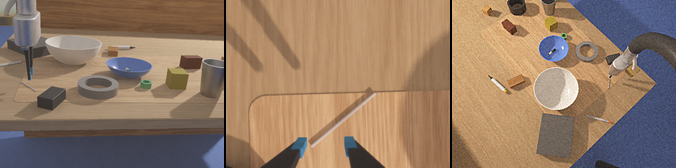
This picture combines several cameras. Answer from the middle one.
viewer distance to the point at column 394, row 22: 0.173 m.
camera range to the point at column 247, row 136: 0.167 m.
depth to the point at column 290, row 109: 0.168 m.
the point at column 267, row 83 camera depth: 0.167 m.
